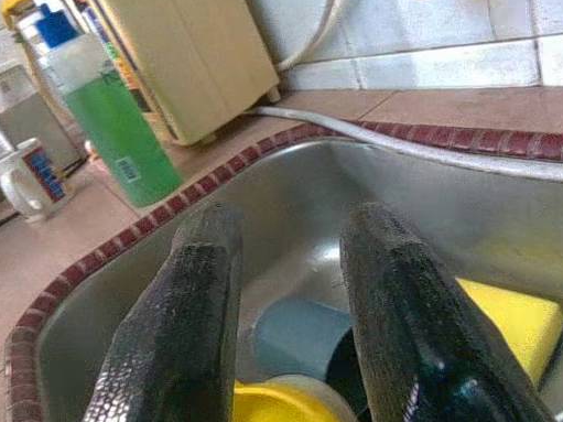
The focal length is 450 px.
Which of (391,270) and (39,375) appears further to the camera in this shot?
(39,375)

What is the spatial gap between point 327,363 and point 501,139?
19.0cm

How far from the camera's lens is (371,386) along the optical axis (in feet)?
0.258

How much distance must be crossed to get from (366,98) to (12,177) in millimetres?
443

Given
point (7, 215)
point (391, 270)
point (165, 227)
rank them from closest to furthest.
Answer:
point (391, 270)
point (165, 227)
point (7, 215)

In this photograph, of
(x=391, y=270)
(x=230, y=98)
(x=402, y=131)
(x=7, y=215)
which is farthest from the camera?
(x=7, y=215)

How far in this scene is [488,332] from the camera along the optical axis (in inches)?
2.51

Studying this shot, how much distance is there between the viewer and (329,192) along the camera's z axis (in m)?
0.450

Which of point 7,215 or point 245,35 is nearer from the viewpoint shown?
point 245,35

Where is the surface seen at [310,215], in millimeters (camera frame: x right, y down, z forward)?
(30, 4, 477)

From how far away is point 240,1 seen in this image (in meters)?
0.504

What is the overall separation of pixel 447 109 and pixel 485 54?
0.048m

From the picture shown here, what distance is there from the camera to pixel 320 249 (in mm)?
488

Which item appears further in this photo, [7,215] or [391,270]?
[7,215]

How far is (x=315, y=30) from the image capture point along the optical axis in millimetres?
464

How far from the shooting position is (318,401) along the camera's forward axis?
0.281 m

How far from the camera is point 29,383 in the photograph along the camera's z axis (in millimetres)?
289

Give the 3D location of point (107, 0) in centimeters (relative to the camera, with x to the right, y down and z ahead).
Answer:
(-17.4, -21.0, 42.7)

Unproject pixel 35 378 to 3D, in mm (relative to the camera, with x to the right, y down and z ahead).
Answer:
(-168, 115, 299)

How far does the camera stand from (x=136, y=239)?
42.1 cm

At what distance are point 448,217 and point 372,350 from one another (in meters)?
0.287

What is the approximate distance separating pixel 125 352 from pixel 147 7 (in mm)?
463

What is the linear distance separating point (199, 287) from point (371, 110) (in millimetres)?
381
